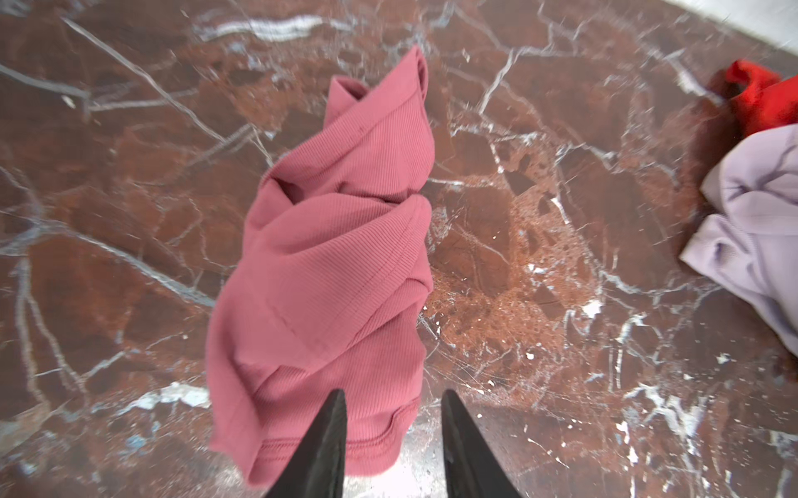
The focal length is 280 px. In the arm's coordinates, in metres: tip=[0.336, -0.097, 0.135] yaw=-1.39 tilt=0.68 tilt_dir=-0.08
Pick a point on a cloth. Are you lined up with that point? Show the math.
Cloth: at (325, 293)
Spot straight below the gripper: (372, 369)
Gap right in the image ≈ -0.026 m
Gap up in the image ≈ 0.038 m
Image right, in the arm's axes = (cos(yaw), sin(yaw)) = (cos(-1.39), sin(-1.39)) = (0.180, -0.984)
Image up, in the arm's axes = (-sin(yaw), cos(yaw)) = (0.984, 0.180)
Move = gap right · image right + gap up · image up = -0.026 · (0.180, -0.984) + 0.038 · (0.984, 0.180) = (0.033, 0.032) m
Goal = tip + move = (0.336, -0.097) + (0.033, 0.032) = (0.369, -0.065) m
Length of the move = √(0.033² + 0.032²) = 0.046 m
Lined up (within 0.02 m)? 0.046 ≥ 0.02, so no
